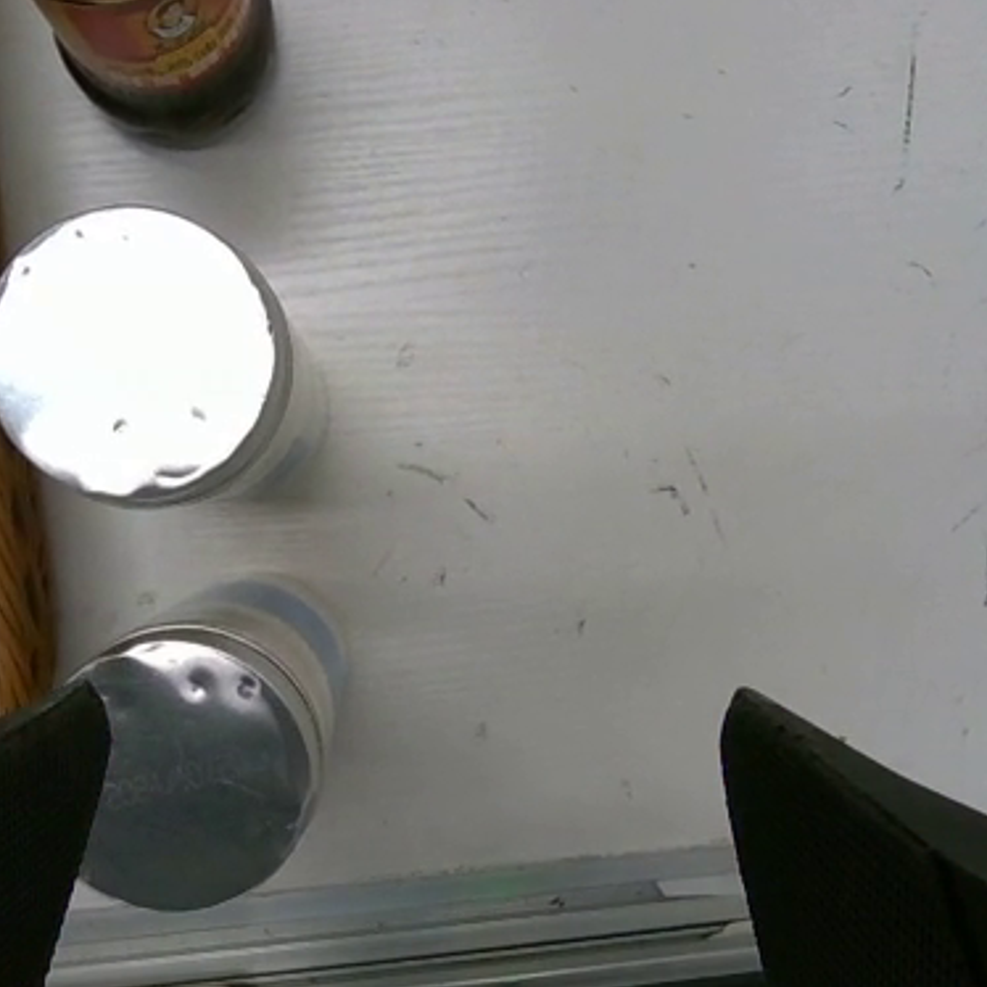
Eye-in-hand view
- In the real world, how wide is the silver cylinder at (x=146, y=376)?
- It's about 5.7 centimeters across.
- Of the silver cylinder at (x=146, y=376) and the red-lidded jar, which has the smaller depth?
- Pretty sure it's the silver cylinder.
